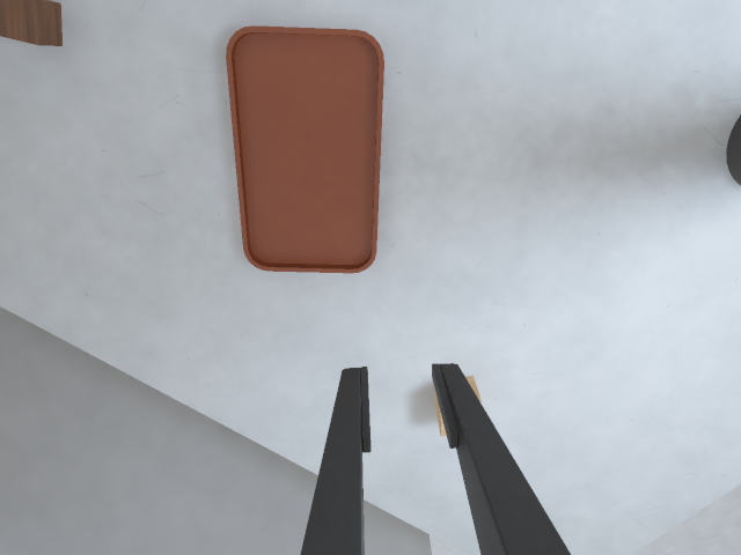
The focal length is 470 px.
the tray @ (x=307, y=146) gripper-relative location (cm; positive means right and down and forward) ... -5.1, -3.4, 25.1
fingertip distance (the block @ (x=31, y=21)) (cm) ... 33.9
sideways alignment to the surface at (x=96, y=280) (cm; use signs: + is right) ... -24.4
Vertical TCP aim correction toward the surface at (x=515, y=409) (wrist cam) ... down
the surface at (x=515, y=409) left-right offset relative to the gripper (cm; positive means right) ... 14.8
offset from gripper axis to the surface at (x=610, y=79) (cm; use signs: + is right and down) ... 17.6, -8.2
